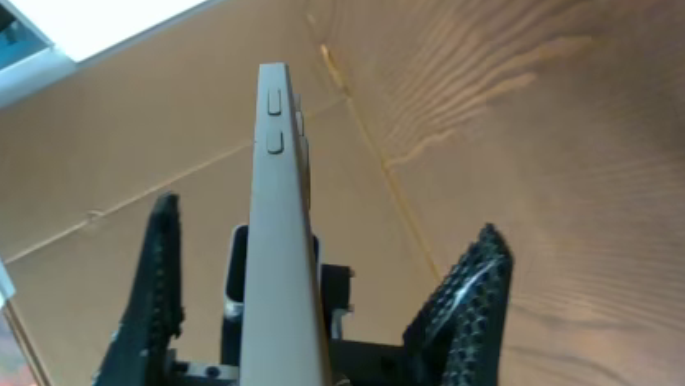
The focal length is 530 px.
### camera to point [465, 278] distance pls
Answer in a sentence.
The z-distance from the camera to point [465, 278] is 15.5 centimetres.

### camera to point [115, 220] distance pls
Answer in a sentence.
The z-distance from the camera to point [115, 220] is 74.0 centimetres.

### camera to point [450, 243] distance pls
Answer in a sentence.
The z-distance from the camera to point [450, 243] is 68.0 centimetres.

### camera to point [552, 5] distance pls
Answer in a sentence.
The z-distance from the camera to point [552, 5] is 31.9 centimetres.

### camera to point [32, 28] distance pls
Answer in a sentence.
The z-distance from the camera to point [32, 28] is 66.4 centimetres.

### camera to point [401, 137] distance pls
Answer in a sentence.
The z-distance from the camera to point [401, 137] is 67.1 centimetres.

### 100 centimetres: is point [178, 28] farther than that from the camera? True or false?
False.

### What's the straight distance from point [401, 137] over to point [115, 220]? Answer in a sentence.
Point [115, 220] lies at a distance from point [401, 137] of about 41.9 centimetres.

